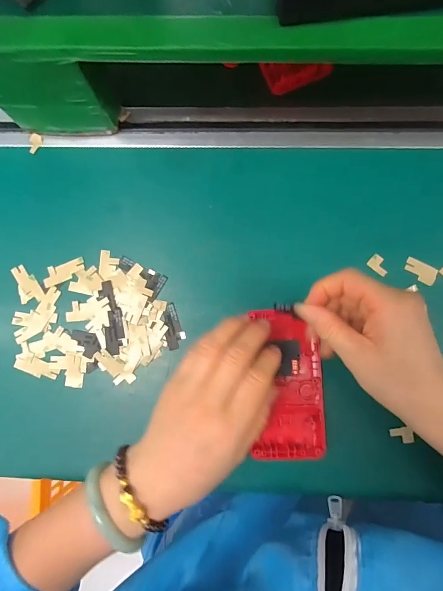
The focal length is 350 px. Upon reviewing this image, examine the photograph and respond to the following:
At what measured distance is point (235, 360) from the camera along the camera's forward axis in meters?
0.232

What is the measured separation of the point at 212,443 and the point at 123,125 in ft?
0.962

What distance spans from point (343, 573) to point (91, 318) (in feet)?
0.846

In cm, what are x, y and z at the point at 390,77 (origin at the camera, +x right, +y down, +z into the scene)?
(19.4, -25.1, 40.3)

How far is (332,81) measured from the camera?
1.391 ft

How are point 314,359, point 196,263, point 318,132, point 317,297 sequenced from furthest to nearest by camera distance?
1. point 196,263
2. point 318,132
3. point 314,359
4. point 317,297

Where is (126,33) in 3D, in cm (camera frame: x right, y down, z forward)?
(-6.4, -17.5, 23.5)

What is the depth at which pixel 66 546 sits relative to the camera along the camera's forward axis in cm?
26.8

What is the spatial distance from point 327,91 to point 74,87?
30.9 centimetres

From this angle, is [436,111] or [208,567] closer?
[208,567]

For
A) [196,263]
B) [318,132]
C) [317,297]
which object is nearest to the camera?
[317,297]

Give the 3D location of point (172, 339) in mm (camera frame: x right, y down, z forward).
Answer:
(-43, 39, 311)

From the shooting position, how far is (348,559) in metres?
0.199

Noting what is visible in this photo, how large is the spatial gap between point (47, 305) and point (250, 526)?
0.265 m

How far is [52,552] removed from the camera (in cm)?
26.3

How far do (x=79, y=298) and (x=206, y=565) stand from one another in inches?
9.43

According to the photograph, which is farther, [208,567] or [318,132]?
[318,132]

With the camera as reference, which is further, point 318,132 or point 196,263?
point 196,263

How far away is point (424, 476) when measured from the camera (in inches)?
10.98

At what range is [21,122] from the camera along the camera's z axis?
319 millimetres

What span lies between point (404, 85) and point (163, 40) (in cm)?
30.4

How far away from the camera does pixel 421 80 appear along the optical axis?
0.392 metres

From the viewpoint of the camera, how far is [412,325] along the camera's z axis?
216mm
